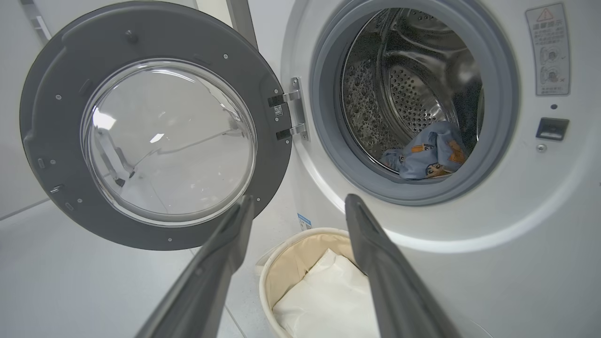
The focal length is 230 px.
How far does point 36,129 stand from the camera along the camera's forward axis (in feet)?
1.073

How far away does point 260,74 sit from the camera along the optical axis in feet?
1.485

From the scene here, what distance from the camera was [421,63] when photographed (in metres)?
0.582

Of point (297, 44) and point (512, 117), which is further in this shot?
point (297, 44)

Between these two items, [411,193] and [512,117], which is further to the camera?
[411,193]

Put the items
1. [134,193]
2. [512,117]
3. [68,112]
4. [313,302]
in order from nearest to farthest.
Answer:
[512,117], [68,112], [134,193], [313,302]

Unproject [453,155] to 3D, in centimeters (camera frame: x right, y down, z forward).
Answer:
(27.4, -2.3, 40.0)

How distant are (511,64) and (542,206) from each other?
16.3 centimetres

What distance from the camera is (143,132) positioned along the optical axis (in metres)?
0.394

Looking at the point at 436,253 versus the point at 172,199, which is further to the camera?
the point at 172,199

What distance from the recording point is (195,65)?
39.8cm

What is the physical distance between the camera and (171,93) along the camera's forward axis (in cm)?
39.6

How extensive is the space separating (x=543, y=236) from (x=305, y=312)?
16.69 inches

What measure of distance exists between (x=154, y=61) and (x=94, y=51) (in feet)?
0.264

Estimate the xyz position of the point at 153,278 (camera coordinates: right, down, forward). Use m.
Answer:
(-0.480, 0.366, 0.763)

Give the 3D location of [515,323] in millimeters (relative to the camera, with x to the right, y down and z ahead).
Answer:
(318, 226, 317)

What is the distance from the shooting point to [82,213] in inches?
15.21

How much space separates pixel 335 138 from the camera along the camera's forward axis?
1.646 feet

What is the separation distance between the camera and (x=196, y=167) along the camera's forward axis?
45.0 cm

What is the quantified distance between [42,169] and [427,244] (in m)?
0.635

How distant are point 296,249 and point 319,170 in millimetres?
198

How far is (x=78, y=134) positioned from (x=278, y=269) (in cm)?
44.7

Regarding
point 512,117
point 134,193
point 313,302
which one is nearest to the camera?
point 512,117
